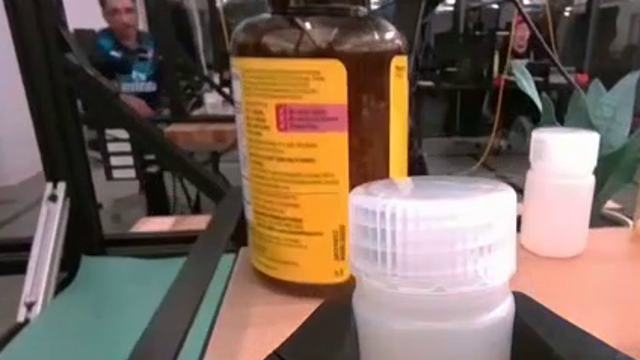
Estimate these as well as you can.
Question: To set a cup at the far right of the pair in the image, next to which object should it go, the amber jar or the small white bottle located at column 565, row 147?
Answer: the small white bottle

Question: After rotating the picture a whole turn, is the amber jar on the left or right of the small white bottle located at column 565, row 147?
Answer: left

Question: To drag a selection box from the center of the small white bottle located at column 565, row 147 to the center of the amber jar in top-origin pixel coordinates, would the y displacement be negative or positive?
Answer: negative

